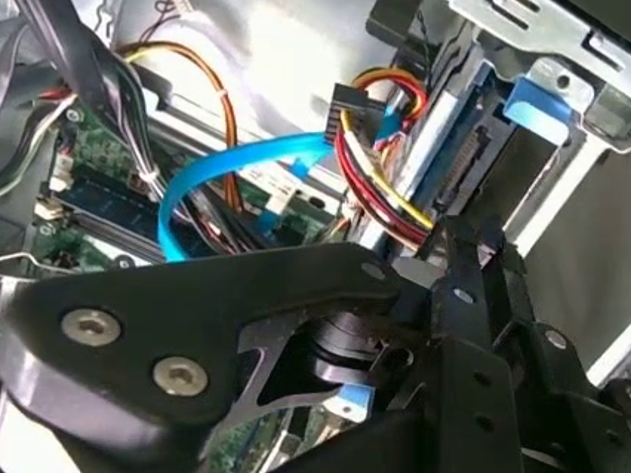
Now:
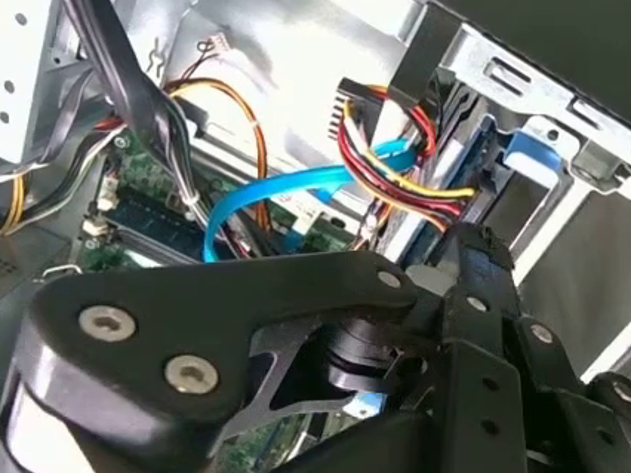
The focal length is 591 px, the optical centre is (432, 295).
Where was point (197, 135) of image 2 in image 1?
[159, 108]
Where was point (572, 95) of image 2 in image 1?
[588, 28]
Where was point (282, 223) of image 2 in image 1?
[255, 204]
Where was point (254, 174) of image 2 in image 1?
[220, 148]
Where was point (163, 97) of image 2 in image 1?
[115, 59]
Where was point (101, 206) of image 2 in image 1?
[54, 187]
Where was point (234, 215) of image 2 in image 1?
[200, 193]
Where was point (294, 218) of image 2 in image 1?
[267, 197]
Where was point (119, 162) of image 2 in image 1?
[73, 138]
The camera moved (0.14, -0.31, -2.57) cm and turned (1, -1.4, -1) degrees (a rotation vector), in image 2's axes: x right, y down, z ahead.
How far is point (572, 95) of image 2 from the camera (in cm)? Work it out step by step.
Match in image 1: (588, 28)
Lens distortion: small
With the camera's turn undone = (588, 28) rotated by (-1, 1.4, 1) degrees = (607, 41)
Disparity in y = 41 - 95 = -54 px
Pixels from centre = 41 - 295 = -254 px
Depth = (focal length × move down - pixels from centre × move ahead) / disparity = (591 × (-0.31) - (-254) × (-2.57)) / (-54) = (-183.21 - 652.78) / (-54) = -835.99 / (-54) = 15.5 cm
